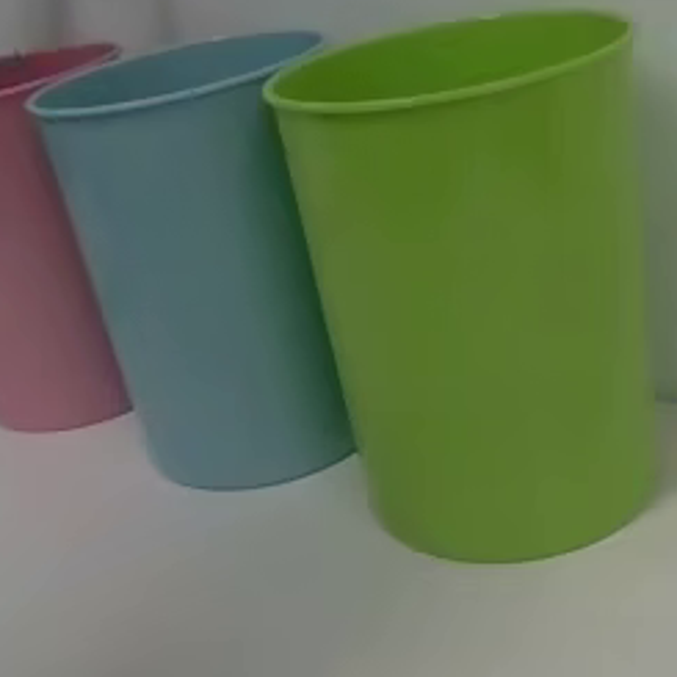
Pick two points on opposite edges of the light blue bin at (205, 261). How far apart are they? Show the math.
True size ≈ 26.0 cm
Opposite edges: (174, 52), (210, 489)
Size in pixels = √((210 − 174)² + (489 − 52)²) = 438 px
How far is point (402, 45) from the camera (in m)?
0.557
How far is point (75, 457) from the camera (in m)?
0.683
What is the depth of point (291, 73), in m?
0.516
